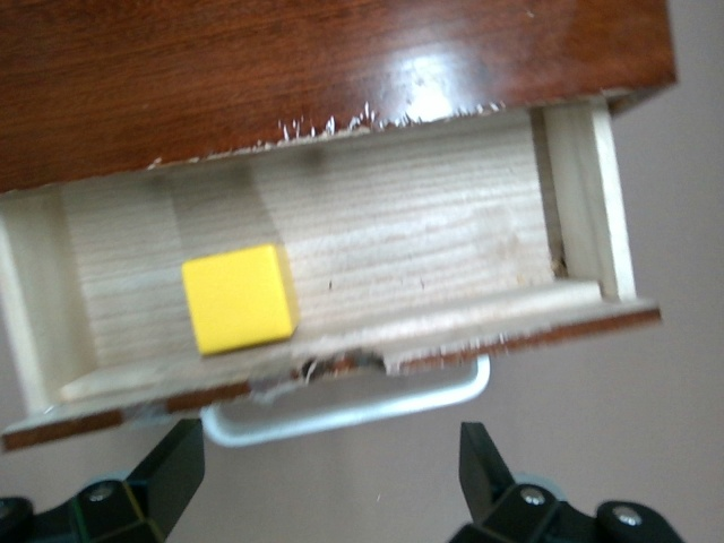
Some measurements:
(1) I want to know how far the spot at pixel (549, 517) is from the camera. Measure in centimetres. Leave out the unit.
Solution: 9.7
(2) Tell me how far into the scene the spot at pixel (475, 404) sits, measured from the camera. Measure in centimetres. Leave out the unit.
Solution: 40.2
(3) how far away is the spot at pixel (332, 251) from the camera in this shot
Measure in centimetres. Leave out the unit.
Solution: 27.1
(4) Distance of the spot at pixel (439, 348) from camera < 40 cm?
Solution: yep
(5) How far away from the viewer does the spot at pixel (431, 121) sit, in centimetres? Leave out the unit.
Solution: 18.7
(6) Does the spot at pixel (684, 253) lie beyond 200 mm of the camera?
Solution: yep
